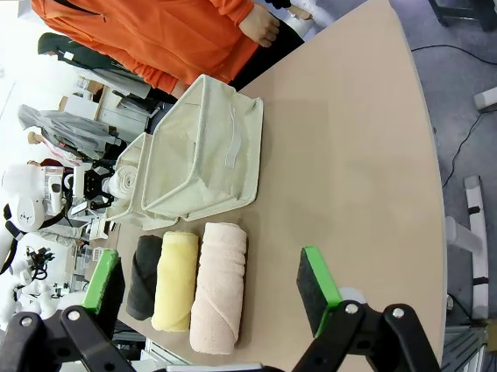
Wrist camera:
The pink towel @ <217, 305> has a width of 7.5 cm.
As for the yellow towel @ <180, 245> and the pink towel @ <217, 305>, the farther away is the yellow towel.
